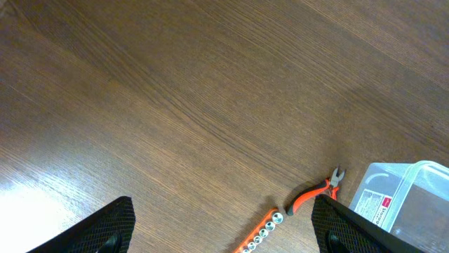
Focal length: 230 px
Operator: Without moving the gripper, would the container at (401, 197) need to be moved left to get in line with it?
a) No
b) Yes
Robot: b)
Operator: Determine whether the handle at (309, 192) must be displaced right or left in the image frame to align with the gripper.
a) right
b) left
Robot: b)
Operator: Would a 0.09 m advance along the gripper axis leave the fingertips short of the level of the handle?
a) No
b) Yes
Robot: b)
